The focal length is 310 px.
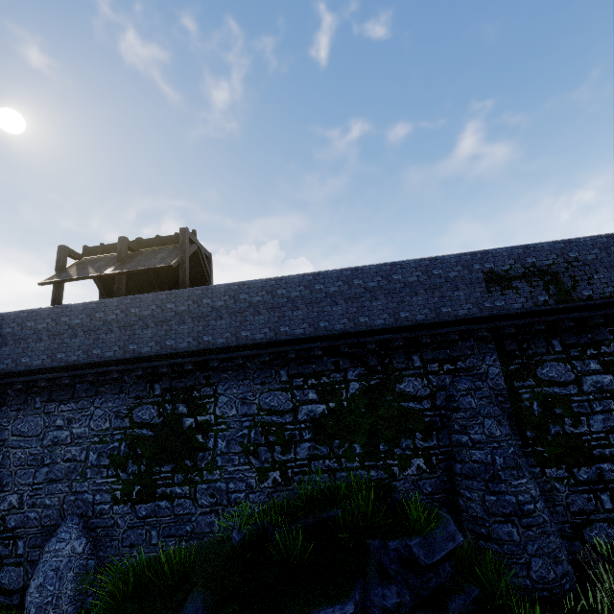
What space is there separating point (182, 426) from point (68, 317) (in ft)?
21.7

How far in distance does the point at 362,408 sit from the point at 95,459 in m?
10.2

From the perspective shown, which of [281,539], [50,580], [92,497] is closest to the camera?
[281,539]

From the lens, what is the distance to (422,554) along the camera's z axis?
20.7 ft

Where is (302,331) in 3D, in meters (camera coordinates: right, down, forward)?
(-0.16, 0.92, 11.55)

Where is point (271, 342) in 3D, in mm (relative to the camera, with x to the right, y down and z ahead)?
(-1314, 1314, 11523)

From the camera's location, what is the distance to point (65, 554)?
33.3ft

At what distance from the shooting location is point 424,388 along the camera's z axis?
438 inches

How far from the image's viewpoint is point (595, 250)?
445 inches

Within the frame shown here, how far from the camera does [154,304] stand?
12.4 m

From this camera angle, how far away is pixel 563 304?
1089cm

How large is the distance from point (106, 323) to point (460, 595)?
1381cm

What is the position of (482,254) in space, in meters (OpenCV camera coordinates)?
(6.65, -1.99, 11.66)

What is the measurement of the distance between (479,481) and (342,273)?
806 cm

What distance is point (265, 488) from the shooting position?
35.3 feet

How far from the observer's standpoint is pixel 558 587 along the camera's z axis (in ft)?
26.0

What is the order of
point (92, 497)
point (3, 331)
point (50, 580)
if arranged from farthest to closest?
point (3, 331)
point (92, 497)
point (50, 580)

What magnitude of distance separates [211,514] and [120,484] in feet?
11.9

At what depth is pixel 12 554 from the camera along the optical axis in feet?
36.0

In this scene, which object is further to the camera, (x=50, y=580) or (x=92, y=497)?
(x=92, y=497)

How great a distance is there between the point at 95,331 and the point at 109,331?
0.62 meters

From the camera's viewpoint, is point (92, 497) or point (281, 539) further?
point (92, 497)
